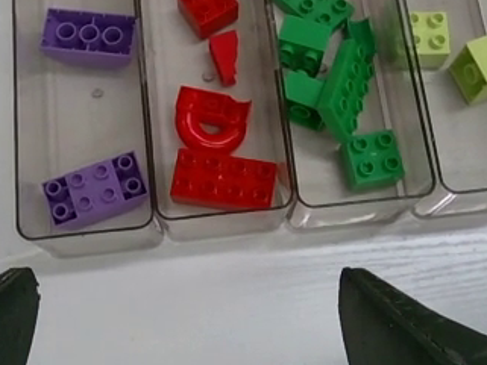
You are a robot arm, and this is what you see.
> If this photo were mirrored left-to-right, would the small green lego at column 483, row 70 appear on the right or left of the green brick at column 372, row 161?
Left
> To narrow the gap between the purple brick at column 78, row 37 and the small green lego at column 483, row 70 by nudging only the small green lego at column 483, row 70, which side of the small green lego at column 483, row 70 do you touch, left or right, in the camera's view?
Right
